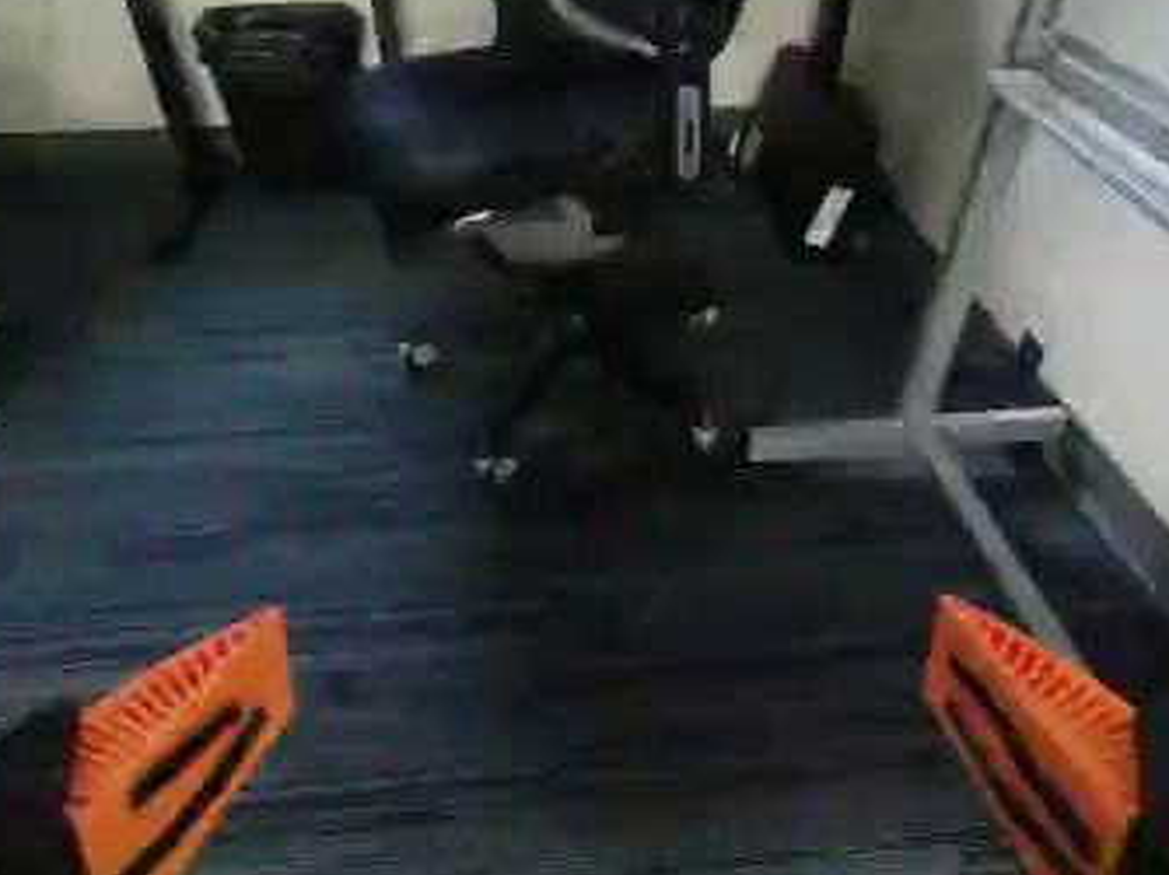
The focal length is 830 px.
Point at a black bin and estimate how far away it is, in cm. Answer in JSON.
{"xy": [281, 57], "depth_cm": 196.4}
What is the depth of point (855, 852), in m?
0.942
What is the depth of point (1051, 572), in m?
1.256
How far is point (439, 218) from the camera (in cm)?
113.9
